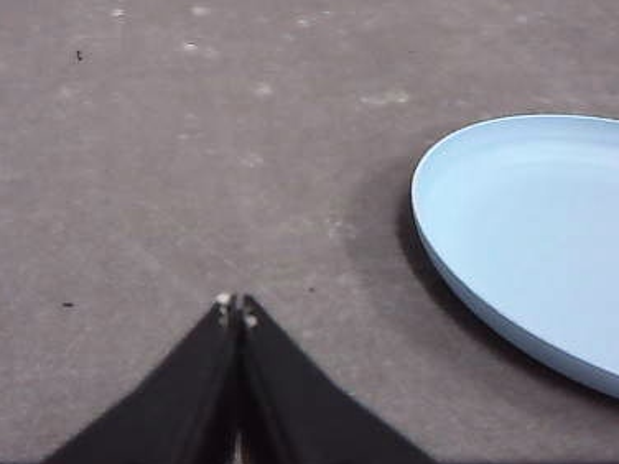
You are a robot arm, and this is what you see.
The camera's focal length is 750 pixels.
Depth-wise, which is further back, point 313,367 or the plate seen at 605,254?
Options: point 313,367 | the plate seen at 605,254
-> the plate seen at 605,254
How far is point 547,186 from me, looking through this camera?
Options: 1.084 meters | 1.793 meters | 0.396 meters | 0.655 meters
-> 0.396 meters
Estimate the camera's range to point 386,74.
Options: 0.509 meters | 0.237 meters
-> 0.509 meters
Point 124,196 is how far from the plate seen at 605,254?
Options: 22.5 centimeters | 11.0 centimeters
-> 22.5 centimeters
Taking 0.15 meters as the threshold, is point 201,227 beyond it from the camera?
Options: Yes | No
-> Yes
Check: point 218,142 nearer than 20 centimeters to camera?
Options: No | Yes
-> No
